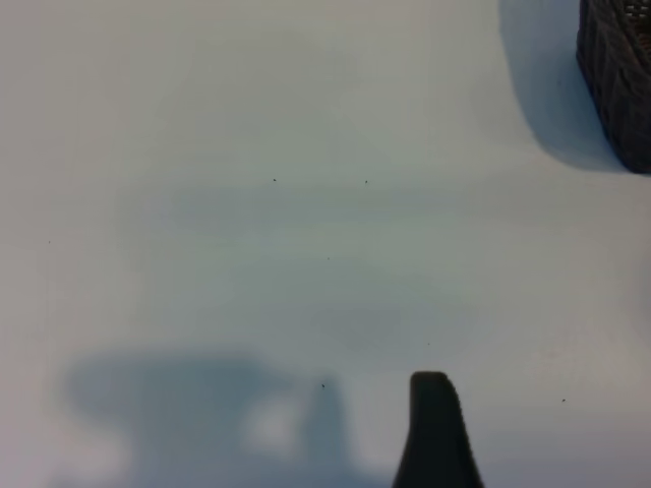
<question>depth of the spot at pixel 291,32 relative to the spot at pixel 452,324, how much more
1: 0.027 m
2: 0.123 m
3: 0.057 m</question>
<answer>2</answer>
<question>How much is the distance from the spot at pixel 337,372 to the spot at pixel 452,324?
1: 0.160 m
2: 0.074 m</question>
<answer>2</answer>
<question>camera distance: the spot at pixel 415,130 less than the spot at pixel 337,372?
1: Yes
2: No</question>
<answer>2</answer>
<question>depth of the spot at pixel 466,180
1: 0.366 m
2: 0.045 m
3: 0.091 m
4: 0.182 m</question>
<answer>1</answer>
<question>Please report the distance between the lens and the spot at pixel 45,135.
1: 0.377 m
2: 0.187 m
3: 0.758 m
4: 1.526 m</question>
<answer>1</answer>
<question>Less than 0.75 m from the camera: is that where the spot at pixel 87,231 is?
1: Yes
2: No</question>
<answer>1</answer>
